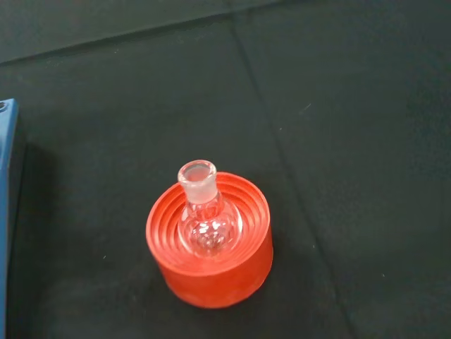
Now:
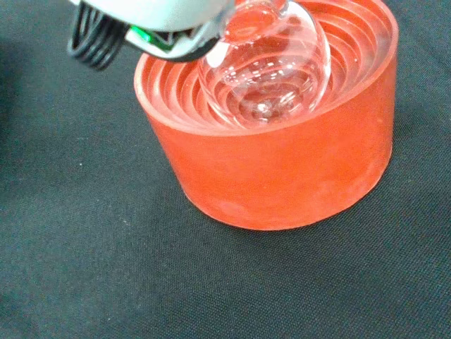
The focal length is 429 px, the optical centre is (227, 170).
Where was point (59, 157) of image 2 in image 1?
[90, 251]
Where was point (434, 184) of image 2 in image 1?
[288, 285]
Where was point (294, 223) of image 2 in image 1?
[221, 305]
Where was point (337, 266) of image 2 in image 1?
[239, 327]
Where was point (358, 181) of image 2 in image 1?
[251, 286]
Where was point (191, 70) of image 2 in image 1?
[174, 217]
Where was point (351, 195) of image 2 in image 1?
[249, 291]
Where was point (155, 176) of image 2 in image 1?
[149, 269]
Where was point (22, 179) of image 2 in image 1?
[68, 265]
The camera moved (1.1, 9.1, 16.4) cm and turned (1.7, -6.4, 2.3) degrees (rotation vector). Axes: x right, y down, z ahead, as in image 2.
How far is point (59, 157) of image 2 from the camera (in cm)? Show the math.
Match in image 1: (90, 251)
Lens distortion: small
With the camera's turn undone = (90, 251) rotated by (-1.7, 6.4, -2.3) degrees = (144, 266)
Disparity in y = 266 - 157 = 109 px
Pixels from centre = 266 - 170 = 96 px
Depth = (focal length · move down - pixels from centre · move ahead) / disparity = (429 · 9.1 - 96 · 16.4) / 109 = (3903.9 - 1574.4) / 109 = 2329.5 / 109 = 21.4 cm
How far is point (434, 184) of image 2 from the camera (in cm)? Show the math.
Match in image 1: (288, 285)
Lens distortion: small
With the camera's turn undone = (288, 285) rotated by (-1.7, 6.4, -2.3) degrees = (344, 298)
Disparity in y = 298 - 184 = 114 px
Pixels from centre = 298 - 170 = 128 px
Depth = (focal length · move down - pixels from centre · move ahead) / disparity = (429 · 9.1 - 128 · 16.4) / 114 = (3903.9 - 2099.2) / 114 = 1804.7 / 114 = 15.8 cm
